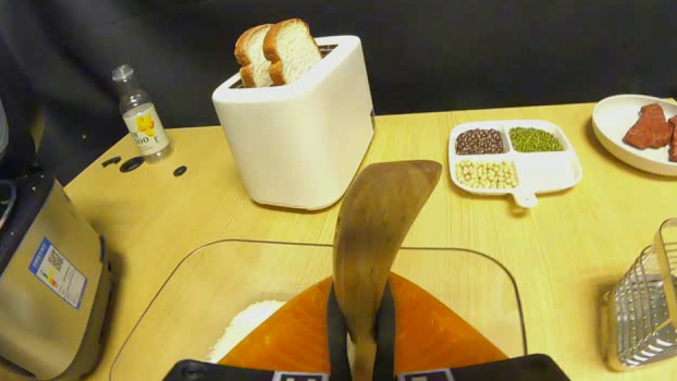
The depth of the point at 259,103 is 31.6 cm.
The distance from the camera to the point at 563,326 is 21.8 cm.
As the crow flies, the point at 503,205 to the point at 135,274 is 43.6 cm.
